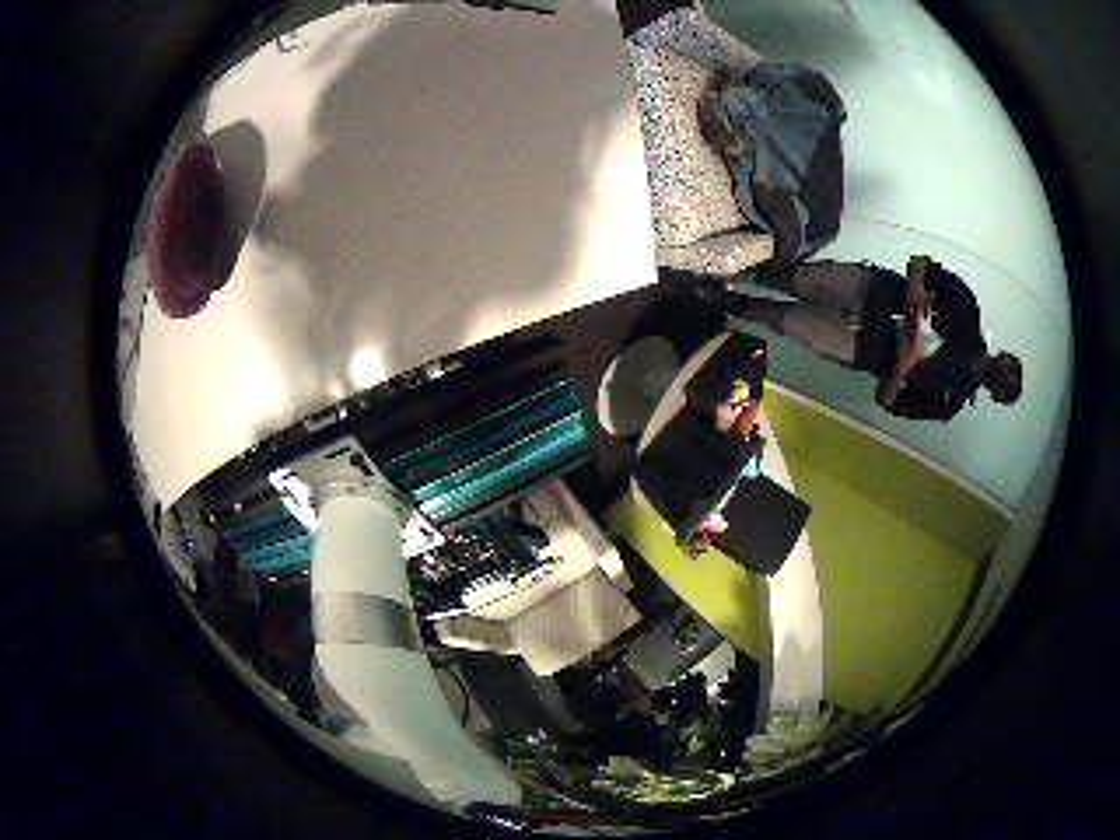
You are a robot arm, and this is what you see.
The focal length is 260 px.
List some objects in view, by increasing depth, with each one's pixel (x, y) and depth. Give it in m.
teal striped panel: [449, 453], 0.245 m
teal striped panel: [446, 495], 0.254 m

